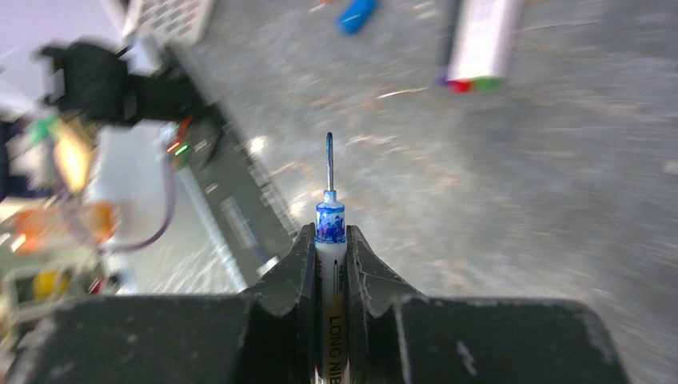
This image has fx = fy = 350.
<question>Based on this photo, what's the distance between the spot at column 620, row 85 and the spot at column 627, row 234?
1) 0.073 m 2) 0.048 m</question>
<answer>1</answer>
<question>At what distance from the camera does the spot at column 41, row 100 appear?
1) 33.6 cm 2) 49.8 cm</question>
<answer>1</answer>
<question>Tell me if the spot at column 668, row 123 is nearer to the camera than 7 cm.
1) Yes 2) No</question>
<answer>2</answer>
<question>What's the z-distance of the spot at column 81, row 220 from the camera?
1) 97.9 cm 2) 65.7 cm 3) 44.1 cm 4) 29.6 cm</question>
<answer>2</answer>
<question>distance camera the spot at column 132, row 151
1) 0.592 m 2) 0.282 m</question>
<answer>1</answer>
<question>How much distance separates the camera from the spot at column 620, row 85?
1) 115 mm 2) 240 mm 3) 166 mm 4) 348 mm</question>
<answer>3</answer>
